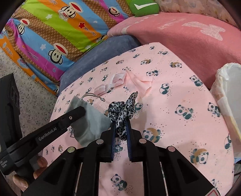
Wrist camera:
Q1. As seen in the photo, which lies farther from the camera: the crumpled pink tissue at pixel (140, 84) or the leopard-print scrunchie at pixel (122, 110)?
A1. the crumpled pink tissue

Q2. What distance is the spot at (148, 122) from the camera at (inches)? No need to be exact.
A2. 7 in

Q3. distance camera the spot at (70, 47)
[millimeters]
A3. 689 mm

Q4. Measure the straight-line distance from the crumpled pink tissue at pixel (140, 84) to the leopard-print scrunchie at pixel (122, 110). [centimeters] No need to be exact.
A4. 13 cm

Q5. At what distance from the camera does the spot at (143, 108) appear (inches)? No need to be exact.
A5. 8 in

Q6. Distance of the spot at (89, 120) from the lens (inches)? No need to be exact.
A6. 6 in

